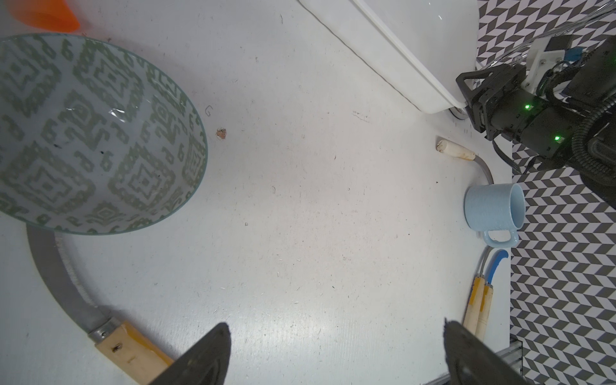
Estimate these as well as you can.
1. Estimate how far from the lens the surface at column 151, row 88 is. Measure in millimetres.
167 millimetres.
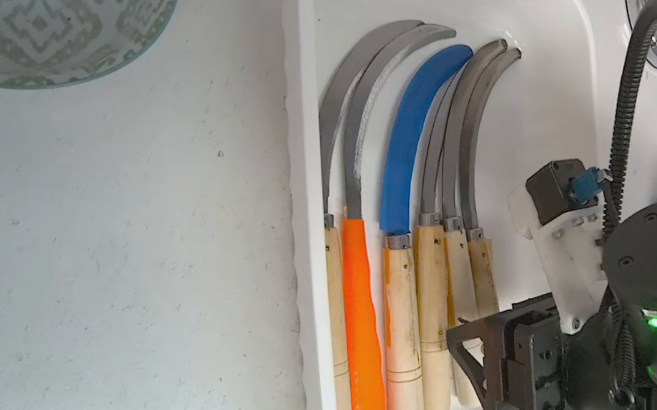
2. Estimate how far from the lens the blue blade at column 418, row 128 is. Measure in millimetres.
363 millimetres.
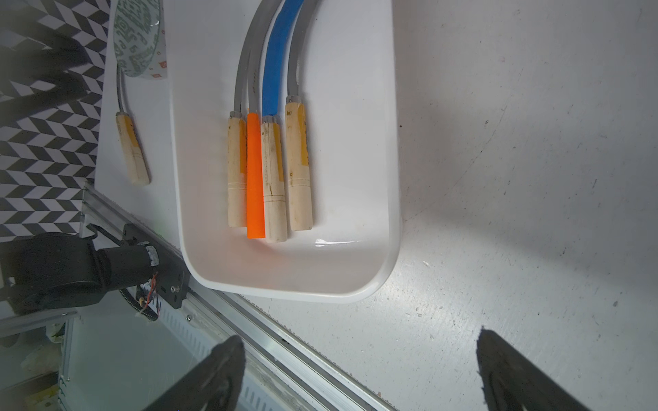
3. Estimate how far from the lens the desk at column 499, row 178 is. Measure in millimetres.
182 millimetres.
